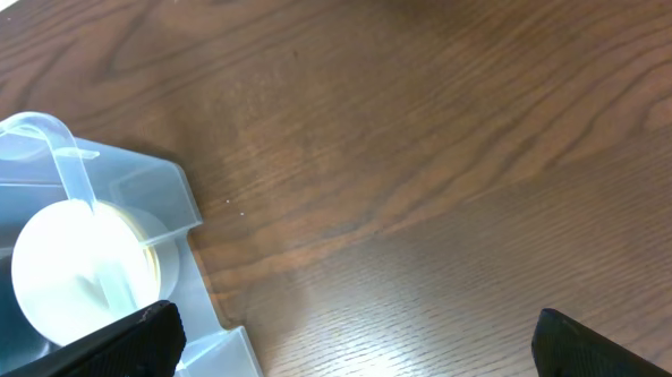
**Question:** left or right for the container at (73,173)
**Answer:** Left

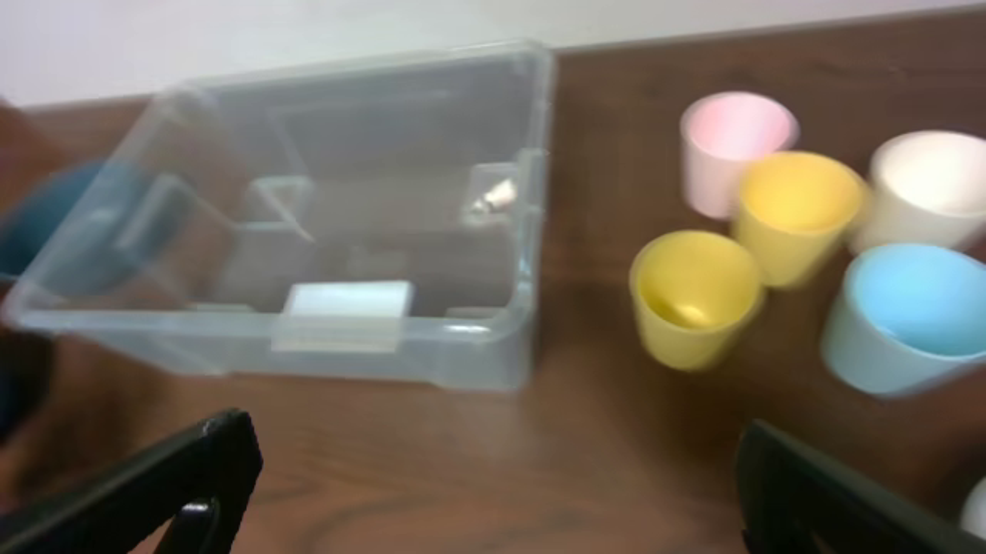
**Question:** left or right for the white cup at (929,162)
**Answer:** Right

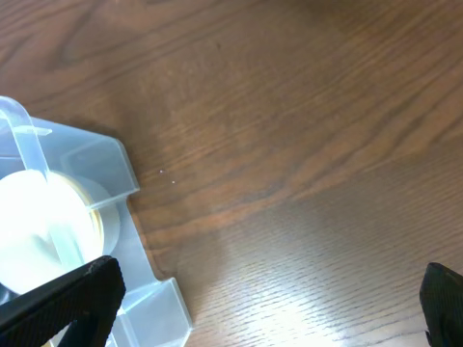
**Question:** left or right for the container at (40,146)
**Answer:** Left

